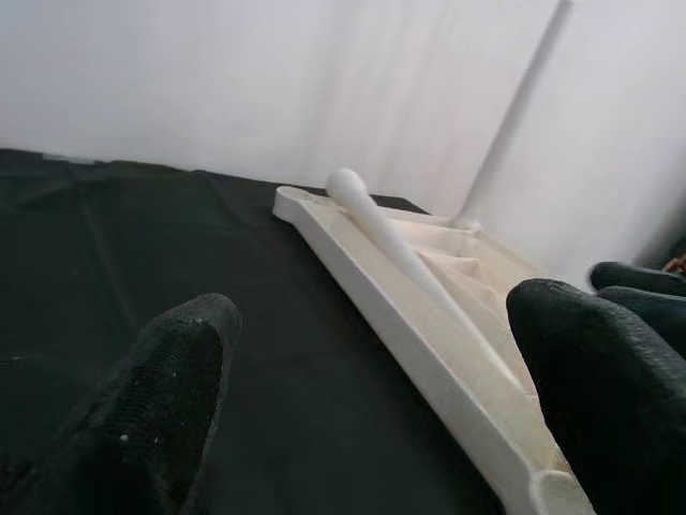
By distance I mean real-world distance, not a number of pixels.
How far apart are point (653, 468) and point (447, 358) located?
0.282 meters

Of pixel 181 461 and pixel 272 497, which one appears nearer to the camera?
pixel 181 461

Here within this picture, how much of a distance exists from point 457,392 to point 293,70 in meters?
0.522

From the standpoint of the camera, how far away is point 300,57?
644 mm

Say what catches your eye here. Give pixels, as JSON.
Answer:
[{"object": "loose leg", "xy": [386, 231]}]

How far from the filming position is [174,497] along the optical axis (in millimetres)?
65

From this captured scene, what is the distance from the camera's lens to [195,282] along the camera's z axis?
1.282 ft

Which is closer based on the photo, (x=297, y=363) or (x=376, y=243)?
(x=297, y=363)

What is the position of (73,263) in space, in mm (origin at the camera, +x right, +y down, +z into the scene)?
(-223, 6, 356)

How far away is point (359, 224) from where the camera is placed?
1.735 feet

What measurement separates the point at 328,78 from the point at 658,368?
0.692m

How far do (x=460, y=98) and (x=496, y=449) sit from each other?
682mm

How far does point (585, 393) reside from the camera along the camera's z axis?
0.239 ft

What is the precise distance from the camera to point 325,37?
65.1 centimetres

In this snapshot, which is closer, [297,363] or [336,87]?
[297,363]

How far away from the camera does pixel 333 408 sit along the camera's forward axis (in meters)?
0.316

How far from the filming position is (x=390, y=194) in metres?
0.852

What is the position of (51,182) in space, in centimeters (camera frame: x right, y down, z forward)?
(-30.6, -7.6, 45.3)
